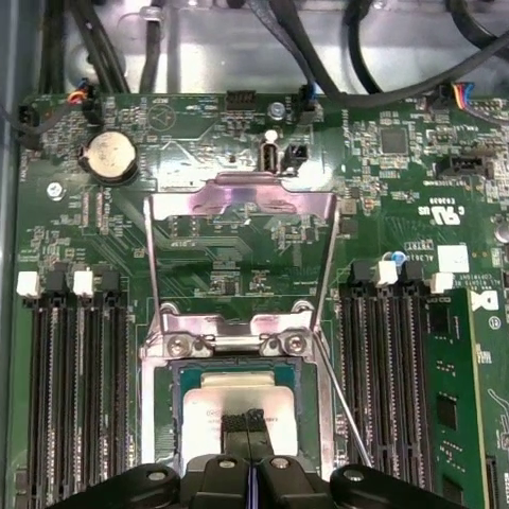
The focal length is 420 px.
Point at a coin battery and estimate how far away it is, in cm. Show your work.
Position in the image: (107, 154)
Edges: (91, 138), (132, 180)
Apparent span = sqrt((132 - 91)^2 + (180 - 138)^2) = 59 px
Actual span: about 2.4 cm
Depth = focal length * actual span / apparent span = 420 * 2.4 / 59 = 17.1 cm
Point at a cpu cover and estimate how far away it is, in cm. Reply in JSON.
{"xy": [243, 197], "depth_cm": 13.2}
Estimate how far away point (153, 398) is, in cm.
16.5
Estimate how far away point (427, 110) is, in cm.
18.8
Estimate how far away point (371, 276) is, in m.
0.160
